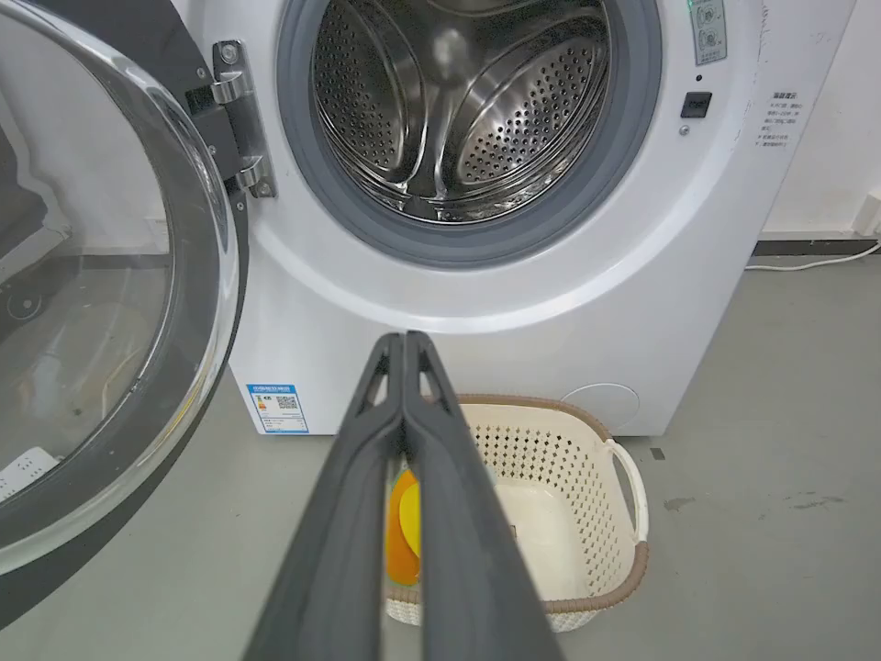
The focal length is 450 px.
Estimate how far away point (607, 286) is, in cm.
48.7
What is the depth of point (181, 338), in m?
0.340
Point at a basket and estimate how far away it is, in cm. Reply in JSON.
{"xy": [548, 448], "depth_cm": 58.2}
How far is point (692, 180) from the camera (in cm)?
42.3
